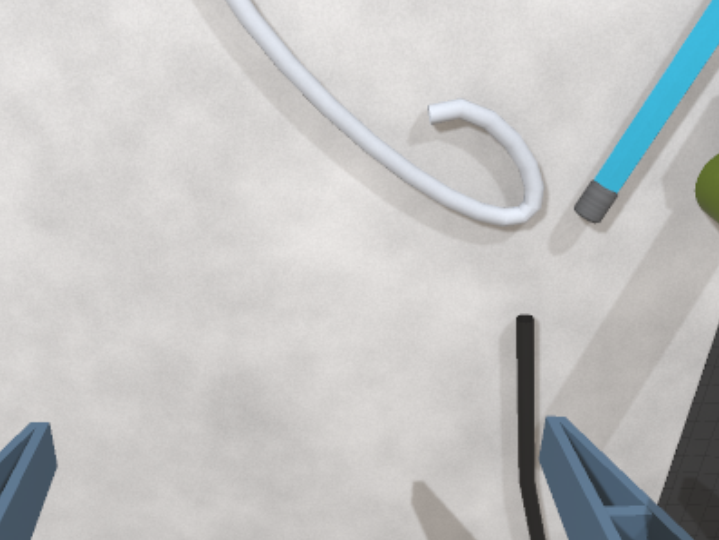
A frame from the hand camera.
What is the distance between the camera and point (450, 508)?
Answer:
32.2 cm.
Point (410, 185) is how far from the pencil at (683, 69)?
Answer:
8.8 cm.
If I'm looking through this camera, how far away is the pencil at (683, 69)?
Answer:
23.7 cm.
Distance of point (337, 234) from the lens?
Answer:
26.4 cm.
Checking: how far is point (337, 234) from point (564, 202)?
Answer:
7.6 cm.
Could you figure out which of point (22, 265) and point (602, 530) is farther away?
Answer:
Point (22, 265).
Tell me the distance from the viewpoint to point (564, 202).
Answer:
26.4 cm.
